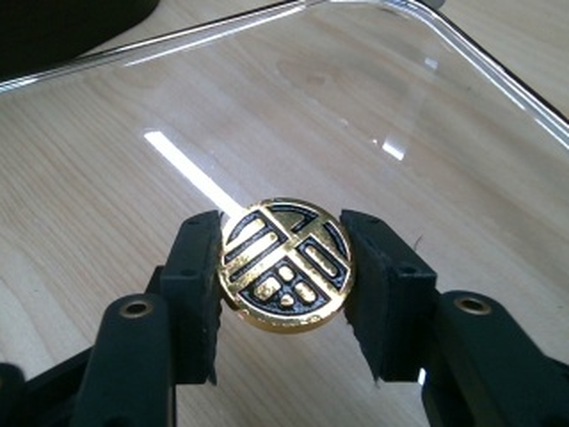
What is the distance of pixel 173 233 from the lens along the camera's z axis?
0.158 metres

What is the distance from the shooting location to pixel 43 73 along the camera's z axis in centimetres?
19.6

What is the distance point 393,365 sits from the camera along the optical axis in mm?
79

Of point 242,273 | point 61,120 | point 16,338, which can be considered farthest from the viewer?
point 61,120

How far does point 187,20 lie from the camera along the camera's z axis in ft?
0.739

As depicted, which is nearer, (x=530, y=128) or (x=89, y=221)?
(x=89, y=221)

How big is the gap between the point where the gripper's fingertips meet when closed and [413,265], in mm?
45

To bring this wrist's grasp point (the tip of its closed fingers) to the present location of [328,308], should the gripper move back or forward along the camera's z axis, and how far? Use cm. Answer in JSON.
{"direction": "back", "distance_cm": 2.8}

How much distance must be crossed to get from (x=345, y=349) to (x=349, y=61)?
0.494ft

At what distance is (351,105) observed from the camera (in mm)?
198

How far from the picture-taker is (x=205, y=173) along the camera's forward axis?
0.174 meters

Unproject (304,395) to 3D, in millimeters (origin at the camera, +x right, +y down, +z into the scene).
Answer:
(7, 62, 133)

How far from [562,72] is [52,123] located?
0.872ft

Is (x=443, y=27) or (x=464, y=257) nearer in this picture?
(x=464, y=257)

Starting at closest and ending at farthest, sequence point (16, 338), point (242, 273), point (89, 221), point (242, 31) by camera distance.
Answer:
point (242, 273)
point (16, 338)
point (89, 221)
point (242, 31)

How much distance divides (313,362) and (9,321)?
0.377ft

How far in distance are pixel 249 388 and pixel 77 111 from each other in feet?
0.512

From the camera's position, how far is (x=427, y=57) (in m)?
0.218

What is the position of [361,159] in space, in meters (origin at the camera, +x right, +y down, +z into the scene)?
(0.035, -0.025, 0.182)

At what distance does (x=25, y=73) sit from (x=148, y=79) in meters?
0.064

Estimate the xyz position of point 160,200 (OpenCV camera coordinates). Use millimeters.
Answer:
(-54, -6, 166)

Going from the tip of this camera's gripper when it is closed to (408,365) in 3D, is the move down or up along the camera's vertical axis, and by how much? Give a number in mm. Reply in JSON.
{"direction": "down", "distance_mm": 24}

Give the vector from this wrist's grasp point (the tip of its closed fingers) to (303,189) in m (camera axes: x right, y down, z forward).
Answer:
(0.010, -0.017, 0.060)

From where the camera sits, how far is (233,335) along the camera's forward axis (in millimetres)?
141

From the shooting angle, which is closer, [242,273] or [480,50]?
[242,273]

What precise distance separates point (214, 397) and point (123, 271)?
2.35 inches

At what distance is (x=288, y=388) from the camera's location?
13.4cm
